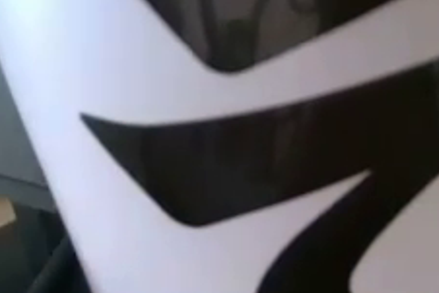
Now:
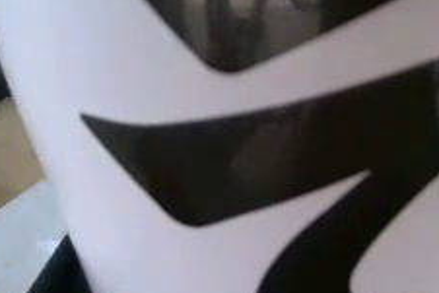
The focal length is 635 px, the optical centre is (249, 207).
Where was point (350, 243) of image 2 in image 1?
on the gripper
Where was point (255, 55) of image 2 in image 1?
on the gripper
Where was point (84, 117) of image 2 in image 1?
on the gripper
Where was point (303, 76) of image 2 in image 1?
on the gripper
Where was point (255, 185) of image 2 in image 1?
on the gripper
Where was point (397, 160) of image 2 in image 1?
on the gripper
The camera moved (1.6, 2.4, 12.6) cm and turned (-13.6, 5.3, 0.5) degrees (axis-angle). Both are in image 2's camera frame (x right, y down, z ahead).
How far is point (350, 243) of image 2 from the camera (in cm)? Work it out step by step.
Match in image 1: it moves with the camera, so can't triangulate
Depth by eye ≈ 5.6 cm
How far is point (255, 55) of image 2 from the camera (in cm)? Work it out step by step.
Match in image 1: it moves with the camera, so can't triangulate
Depth by eye ≈ 4.5 cm
